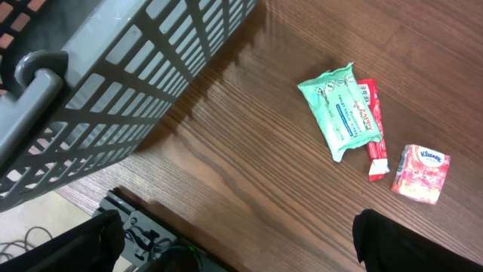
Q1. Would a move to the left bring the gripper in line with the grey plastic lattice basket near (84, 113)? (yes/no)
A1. Yes.

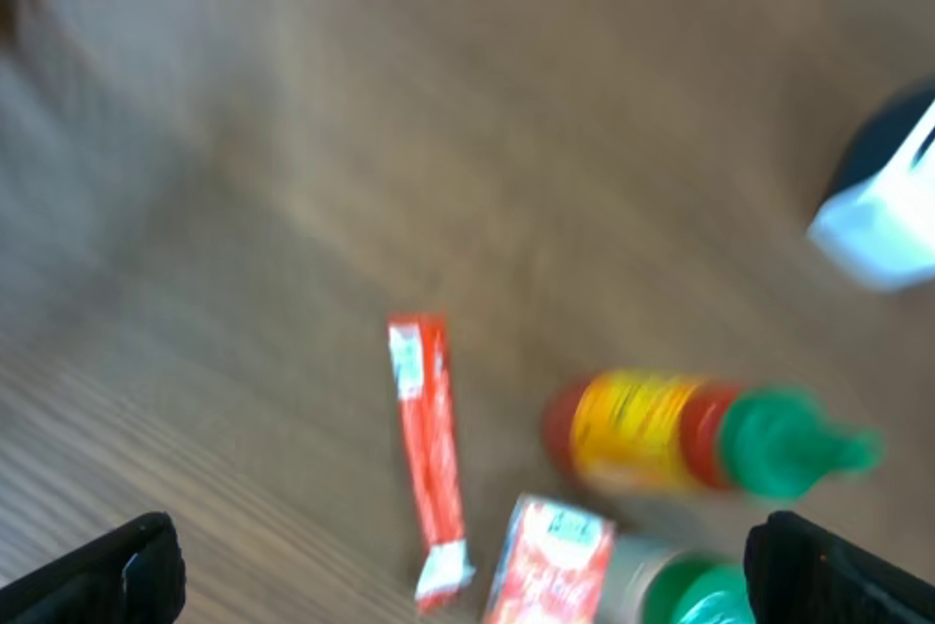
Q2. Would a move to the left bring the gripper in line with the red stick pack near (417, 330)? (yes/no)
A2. Yes.

